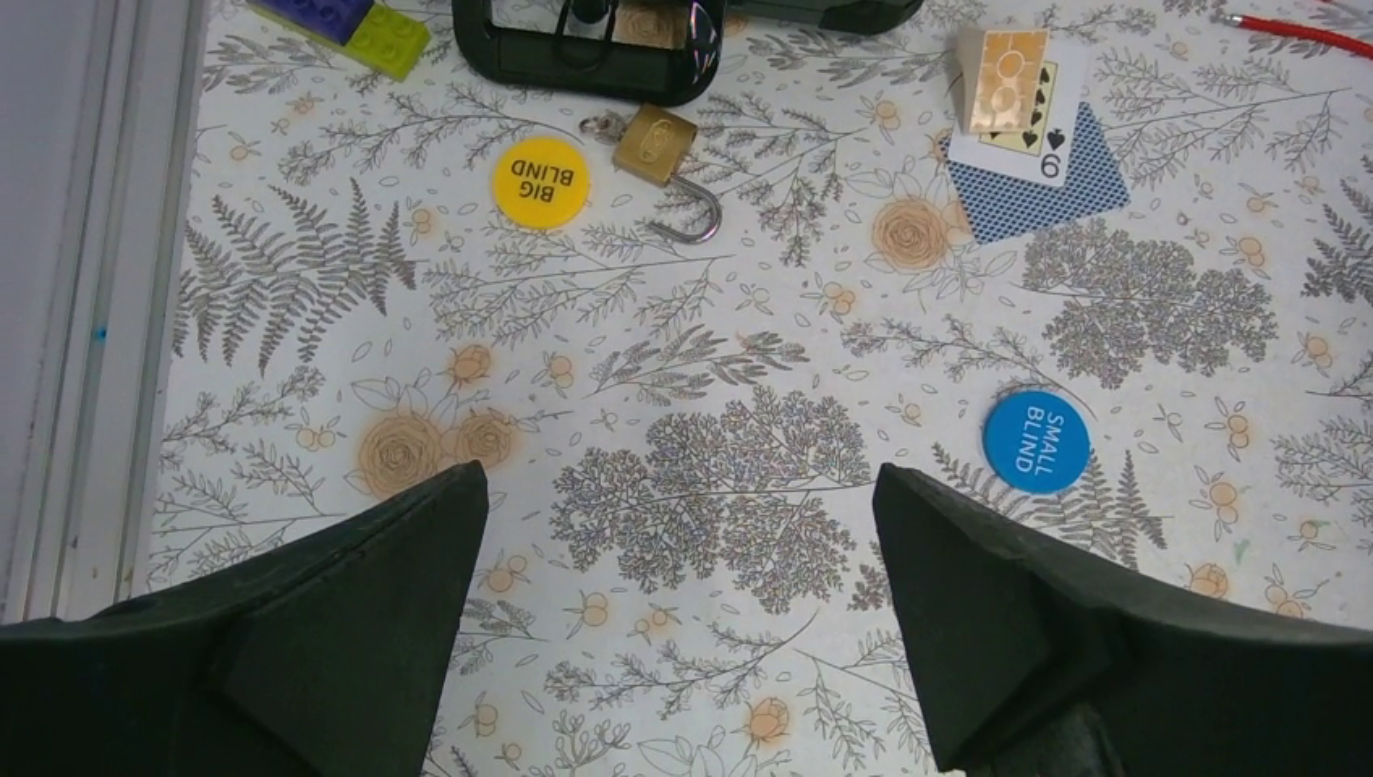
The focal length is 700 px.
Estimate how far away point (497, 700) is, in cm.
31.8
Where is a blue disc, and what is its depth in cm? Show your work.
Pixel: (1037, 444)
Edge pixels: (983, 441), (1088, 441)
Apparent size = 1088 − 983 = 105 px
Real size ≈ 5.1 cm
Depth = focal length × real size ÷ apparent size = 700 × 5.1 ÷ 105 = 34.0 cm
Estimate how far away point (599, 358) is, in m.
0.347
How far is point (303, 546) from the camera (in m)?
0.098
